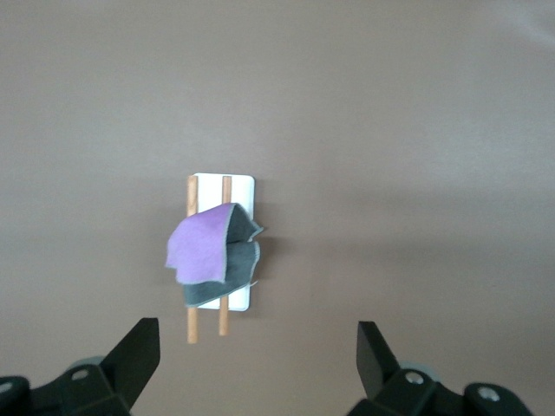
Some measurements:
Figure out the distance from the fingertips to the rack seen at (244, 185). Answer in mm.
423 millimeters
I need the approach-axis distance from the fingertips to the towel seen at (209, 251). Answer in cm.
28.7 centimeters
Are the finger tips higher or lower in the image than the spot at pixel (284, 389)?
higher
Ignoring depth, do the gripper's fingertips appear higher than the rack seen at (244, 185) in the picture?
no
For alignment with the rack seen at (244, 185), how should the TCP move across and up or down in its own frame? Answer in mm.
52 millimeters to the left and 70 millimeters up
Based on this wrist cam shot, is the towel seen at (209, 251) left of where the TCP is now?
yes
